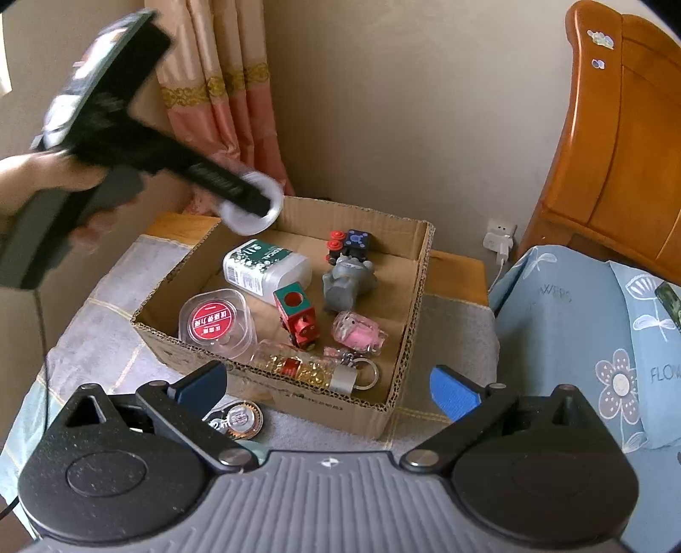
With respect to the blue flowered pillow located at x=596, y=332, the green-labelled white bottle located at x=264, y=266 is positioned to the left in the frame.
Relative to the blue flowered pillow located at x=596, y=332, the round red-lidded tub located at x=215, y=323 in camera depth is closer.
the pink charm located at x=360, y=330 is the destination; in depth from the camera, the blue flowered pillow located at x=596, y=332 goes closer
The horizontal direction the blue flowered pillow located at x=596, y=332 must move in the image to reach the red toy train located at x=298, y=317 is left.
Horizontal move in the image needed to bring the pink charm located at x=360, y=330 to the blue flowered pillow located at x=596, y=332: right.
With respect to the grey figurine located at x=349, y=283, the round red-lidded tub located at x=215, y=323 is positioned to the left in the frame.
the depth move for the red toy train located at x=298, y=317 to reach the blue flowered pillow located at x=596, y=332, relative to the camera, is farther
